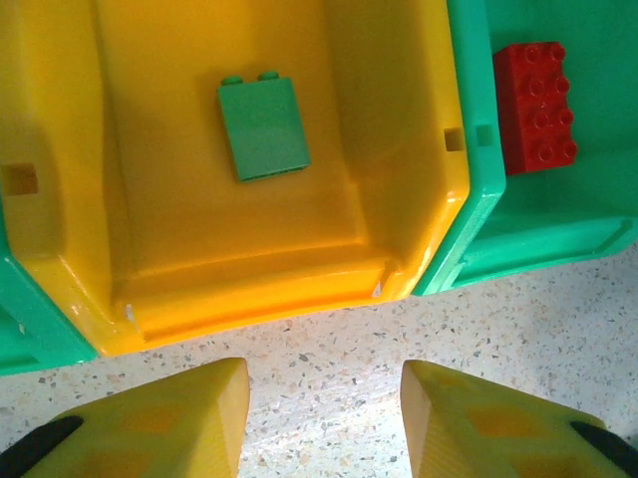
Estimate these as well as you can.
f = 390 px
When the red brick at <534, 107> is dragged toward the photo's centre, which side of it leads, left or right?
left
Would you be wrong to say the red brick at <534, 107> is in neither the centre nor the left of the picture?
no
